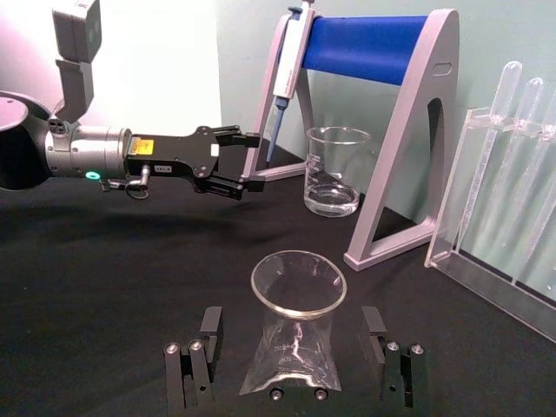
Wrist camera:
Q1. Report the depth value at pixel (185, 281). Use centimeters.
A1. I'd estimate 37.7 centimeters.

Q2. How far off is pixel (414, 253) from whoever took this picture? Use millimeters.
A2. It's 436 millimeters away.

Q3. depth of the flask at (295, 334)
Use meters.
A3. Its depth is about 0.154 meters.

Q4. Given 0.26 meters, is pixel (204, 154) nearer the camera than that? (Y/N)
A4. N

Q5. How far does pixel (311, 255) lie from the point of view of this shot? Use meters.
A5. Close to 0.176 meters.

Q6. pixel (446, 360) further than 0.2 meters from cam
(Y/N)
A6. Y

